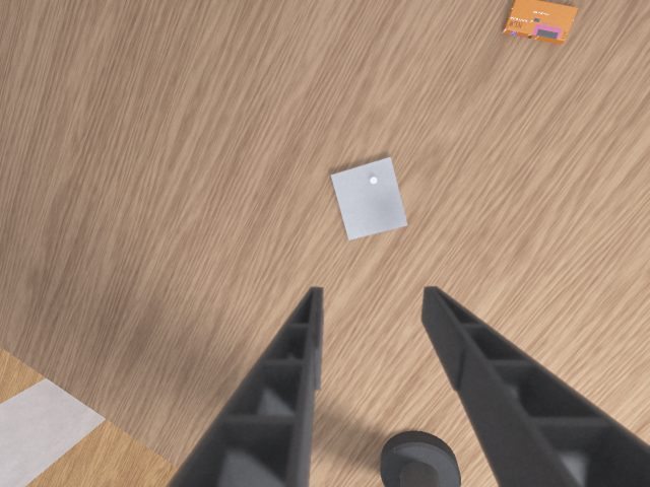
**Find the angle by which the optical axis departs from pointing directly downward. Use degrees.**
15°

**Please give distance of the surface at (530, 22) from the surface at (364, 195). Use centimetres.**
20.5 centimeters

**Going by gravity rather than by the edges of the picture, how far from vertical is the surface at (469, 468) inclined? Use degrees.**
90°

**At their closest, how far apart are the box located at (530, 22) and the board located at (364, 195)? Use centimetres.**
14.4 centimeters

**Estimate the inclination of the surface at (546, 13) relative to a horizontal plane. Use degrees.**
0°

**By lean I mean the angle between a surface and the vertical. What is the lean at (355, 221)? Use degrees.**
90°

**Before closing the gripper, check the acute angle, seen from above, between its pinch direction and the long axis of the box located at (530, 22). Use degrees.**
16°

